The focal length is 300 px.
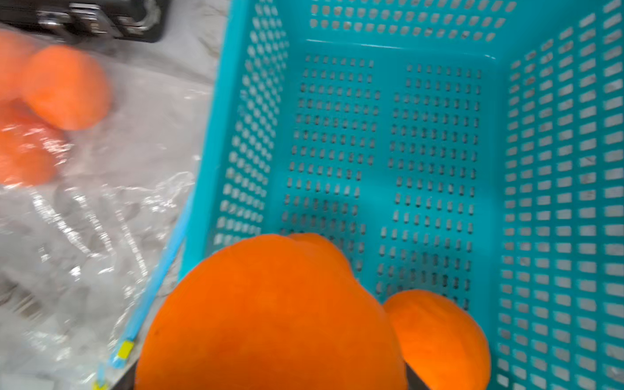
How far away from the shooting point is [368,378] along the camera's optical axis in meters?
0.063

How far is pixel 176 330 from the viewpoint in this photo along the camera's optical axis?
2.50 inches

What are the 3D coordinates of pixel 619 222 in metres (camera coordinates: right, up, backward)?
(0.176, -0.015, -0.201)

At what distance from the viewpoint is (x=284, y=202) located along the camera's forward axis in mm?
277

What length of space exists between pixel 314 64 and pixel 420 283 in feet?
0.704

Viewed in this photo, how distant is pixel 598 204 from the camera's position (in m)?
0.212

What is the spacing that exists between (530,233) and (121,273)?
35.0 centimetres

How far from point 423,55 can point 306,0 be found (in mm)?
124

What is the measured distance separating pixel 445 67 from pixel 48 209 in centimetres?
41.8

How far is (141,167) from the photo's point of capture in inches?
11.00

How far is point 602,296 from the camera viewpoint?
202 mm

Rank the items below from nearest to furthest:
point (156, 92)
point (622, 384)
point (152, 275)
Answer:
1. point (622, 384)
2. point (152, 275)
3. point (156, 92)

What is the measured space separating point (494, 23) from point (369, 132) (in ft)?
0.433

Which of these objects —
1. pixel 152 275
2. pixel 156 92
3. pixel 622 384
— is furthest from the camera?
pixel 156 92

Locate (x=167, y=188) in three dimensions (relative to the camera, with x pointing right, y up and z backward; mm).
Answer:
(-145, 6, -278)

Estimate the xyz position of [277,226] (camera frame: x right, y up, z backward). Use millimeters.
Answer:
(-34, -27, -273)

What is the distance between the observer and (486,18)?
279 millimetres

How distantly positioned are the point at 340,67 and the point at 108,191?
0.260 m

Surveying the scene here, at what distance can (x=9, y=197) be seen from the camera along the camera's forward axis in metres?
0.268

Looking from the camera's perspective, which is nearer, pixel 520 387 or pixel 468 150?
pixel 520 387

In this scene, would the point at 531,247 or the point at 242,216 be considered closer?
the point at 242,216

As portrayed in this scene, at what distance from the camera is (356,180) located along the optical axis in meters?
0.288

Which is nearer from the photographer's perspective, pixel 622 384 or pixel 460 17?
pixel 622 384
